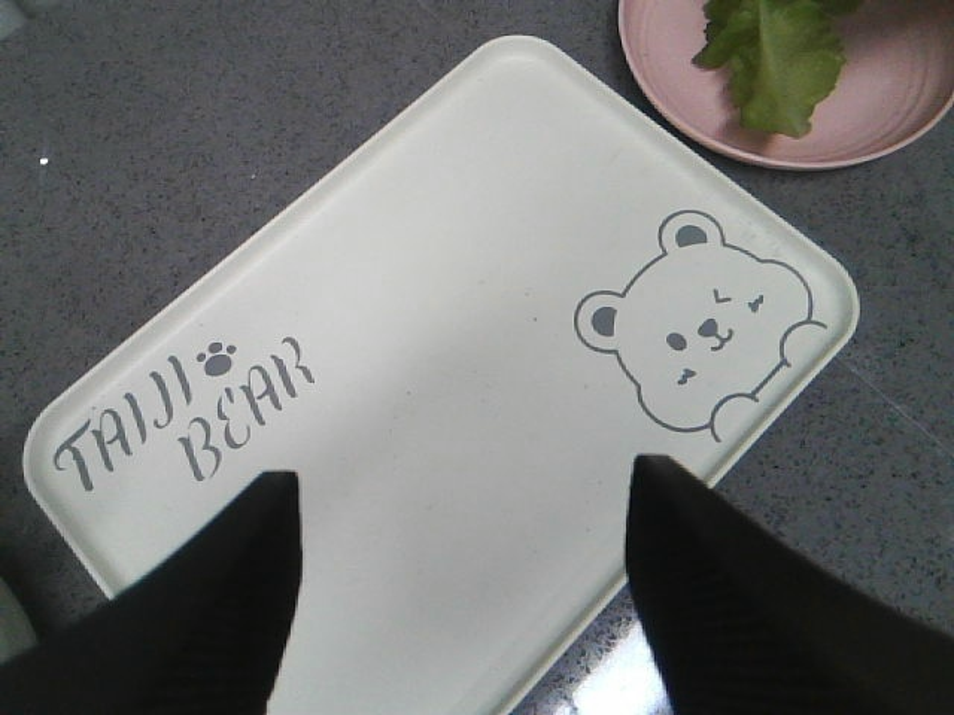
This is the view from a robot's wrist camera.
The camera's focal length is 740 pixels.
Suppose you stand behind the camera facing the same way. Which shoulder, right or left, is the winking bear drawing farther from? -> Left
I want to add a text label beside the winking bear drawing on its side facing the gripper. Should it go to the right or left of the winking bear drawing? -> Left
